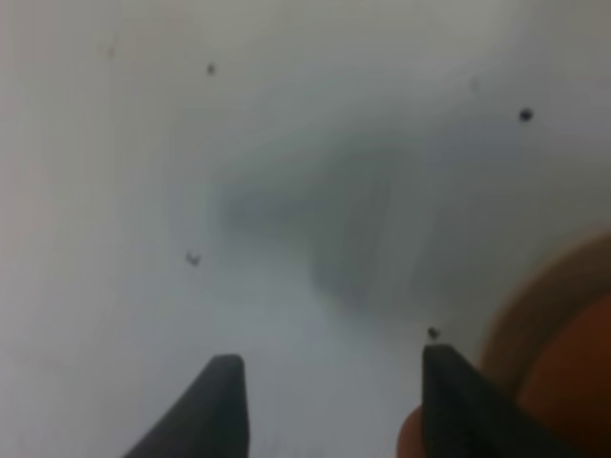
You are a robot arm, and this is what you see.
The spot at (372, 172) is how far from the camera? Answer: 148 millimeters
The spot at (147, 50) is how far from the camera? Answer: 155 millimeters
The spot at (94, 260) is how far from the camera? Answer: 173 millimeters
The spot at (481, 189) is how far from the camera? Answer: 143 millimeters
